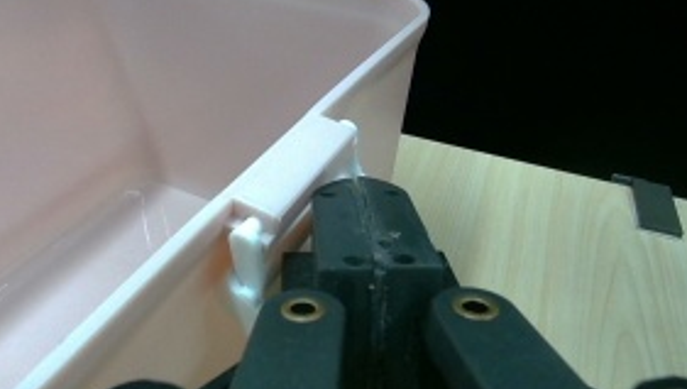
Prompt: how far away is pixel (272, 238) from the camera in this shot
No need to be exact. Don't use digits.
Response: Eighty-one millimetres

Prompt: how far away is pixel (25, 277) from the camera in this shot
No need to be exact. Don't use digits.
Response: Two hundred thirty-four millimetres

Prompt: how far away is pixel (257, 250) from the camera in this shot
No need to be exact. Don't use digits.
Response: Eighty millimetres

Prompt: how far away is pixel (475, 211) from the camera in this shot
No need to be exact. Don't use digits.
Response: Two hundred ninety-nine millimetres

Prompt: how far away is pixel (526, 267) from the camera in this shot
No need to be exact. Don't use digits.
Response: Two hundred sixty-seven millimetres

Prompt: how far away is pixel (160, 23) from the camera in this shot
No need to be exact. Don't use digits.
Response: Two hundred forty-one millimetres

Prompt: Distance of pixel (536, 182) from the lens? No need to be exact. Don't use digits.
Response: Three hundred twenty-six millimetres

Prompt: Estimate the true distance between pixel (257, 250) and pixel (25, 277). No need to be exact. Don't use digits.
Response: Two hundred five millimetres

